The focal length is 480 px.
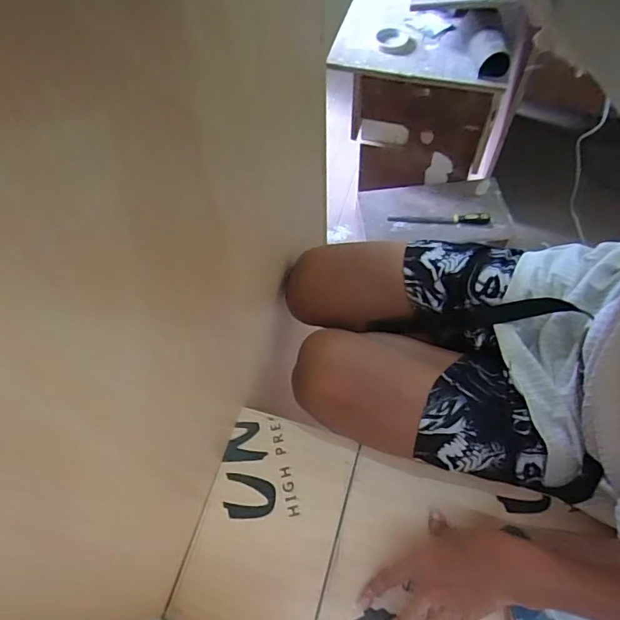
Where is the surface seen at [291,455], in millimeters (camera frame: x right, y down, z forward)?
(-21, 169, 562)

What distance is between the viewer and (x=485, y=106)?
137.5 cm

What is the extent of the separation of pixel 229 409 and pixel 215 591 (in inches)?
7.58

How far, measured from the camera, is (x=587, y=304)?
0.551 metres

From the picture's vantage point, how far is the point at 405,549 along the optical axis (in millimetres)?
506

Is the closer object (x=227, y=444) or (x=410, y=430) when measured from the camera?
(x=410, y=430)

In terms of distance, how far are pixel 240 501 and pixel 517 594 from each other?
0.286m

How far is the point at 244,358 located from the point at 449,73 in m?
0.929

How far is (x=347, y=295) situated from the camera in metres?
0.590

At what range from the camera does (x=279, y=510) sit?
0.531 meters

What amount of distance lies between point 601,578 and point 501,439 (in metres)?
0.150

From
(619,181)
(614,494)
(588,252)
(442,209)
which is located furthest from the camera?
(619,181)

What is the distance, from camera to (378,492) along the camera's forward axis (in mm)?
535

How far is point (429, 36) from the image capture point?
4.084 ft

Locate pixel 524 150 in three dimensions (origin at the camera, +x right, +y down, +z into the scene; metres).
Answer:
(0.817, -0.608, 1.841)

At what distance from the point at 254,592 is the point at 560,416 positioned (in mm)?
369

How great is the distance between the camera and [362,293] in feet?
1.928

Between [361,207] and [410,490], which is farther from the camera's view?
[361,207]

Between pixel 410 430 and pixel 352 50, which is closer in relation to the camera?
pixel 410 430

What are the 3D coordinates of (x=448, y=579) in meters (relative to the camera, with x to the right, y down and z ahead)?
(0.121, 0.235, 0.423)

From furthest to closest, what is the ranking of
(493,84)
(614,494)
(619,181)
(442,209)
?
(619,181) > (442,209) > (493,84) > (614,494)

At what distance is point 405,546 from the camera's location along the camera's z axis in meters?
0.507

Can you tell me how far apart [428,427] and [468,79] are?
3.154 ft
